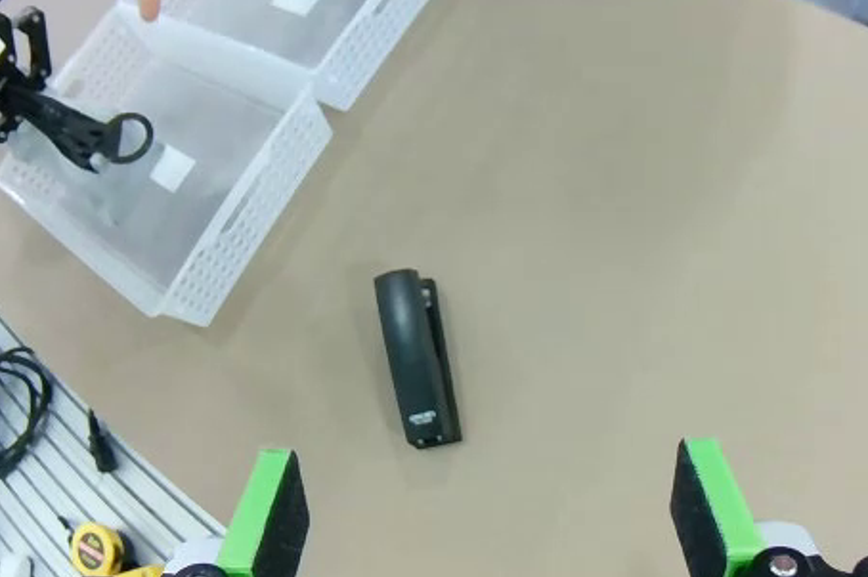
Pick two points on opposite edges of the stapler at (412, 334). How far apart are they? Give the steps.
True size ≈ 11.6 cm
Edges: (402, 270), (432, 446)
Size in the image = sqrt((432 - 402)^2 + (446 - 270)^2) = 179 px
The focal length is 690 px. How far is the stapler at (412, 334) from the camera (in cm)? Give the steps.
Depth = focal length * true size / size in the image = 690 * 11.6 / 179 = 44.7 cm
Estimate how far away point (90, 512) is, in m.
0.64
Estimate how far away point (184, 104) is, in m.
0.62
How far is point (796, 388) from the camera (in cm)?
42.2
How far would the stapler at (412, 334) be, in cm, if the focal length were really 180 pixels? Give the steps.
Depth = focal length * true size / size in the image = 180 * 11.6 / 179 = 11.7 cm
